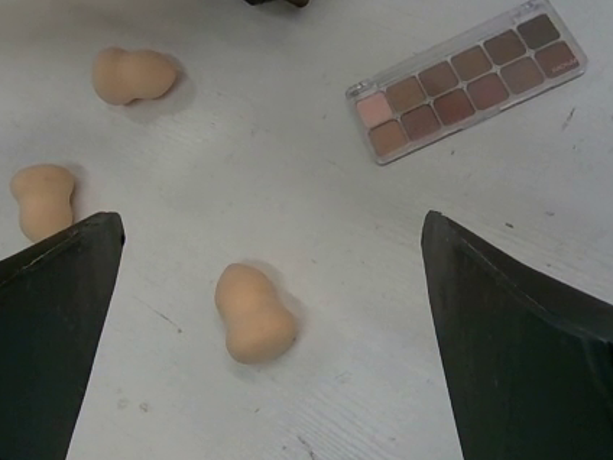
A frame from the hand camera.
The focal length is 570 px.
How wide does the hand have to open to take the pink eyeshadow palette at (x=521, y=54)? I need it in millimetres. 53
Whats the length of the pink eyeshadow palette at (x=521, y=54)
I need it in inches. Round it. 5
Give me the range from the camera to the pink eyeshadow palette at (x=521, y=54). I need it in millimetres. 329
